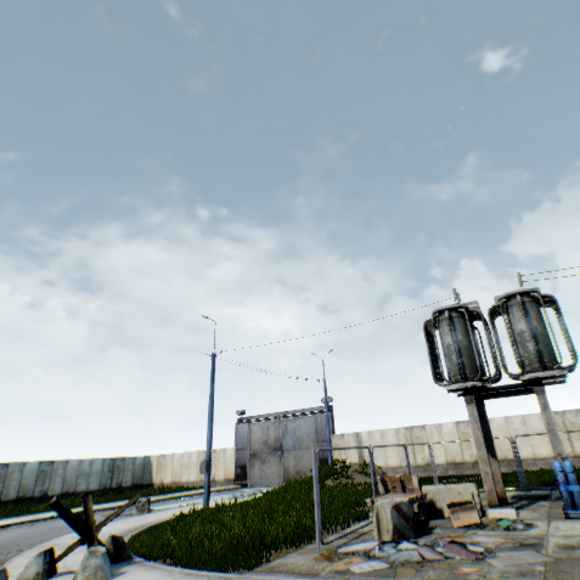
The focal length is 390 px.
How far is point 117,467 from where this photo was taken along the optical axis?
43.5 metres

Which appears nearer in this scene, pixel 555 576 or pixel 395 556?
pixel 555 576

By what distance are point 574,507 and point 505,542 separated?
11.5 feet

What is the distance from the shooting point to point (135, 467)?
45.1 metres

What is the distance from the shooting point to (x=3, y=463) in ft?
117

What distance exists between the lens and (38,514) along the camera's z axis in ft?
86.0

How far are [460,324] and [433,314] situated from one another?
114 centimetres

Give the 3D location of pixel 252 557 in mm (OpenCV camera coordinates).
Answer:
(-818, 6418, 9923)

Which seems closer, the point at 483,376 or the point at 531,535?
the point at 531,535

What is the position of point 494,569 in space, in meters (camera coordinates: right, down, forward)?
(3.64, 4.92, 6.89)

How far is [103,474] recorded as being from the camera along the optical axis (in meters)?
42.2

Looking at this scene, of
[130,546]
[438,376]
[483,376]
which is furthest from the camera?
[438,376]

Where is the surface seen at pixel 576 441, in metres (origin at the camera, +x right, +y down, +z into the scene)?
(19.68, 10.39, 25.60)

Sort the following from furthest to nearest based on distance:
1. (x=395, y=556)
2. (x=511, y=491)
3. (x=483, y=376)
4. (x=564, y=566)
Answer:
(x=511, y=491)
(x=483, y=376)
(x=395, y=556)
(x=564, y=566)

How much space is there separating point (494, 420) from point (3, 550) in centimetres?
2886

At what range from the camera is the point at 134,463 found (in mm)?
45124

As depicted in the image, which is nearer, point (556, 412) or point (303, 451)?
point (556, 412)

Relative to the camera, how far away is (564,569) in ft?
21.3

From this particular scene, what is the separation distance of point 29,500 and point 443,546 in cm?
3937

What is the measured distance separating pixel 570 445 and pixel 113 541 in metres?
28.4

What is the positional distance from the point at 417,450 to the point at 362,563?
25759 millimetres

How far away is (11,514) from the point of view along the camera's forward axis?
2852cm

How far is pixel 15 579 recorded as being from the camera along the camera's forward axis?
388 inches
